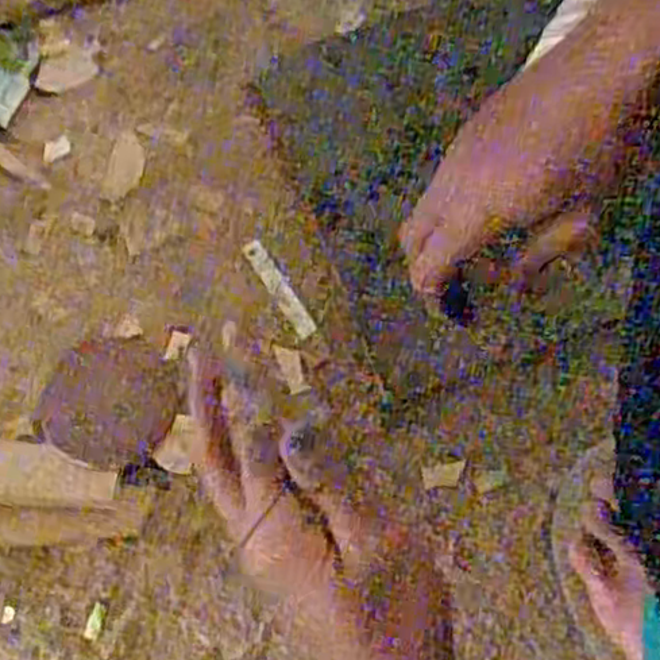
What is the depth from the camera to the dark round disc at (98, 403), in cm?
67.7
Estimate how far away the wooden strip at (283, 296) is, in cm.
69.9
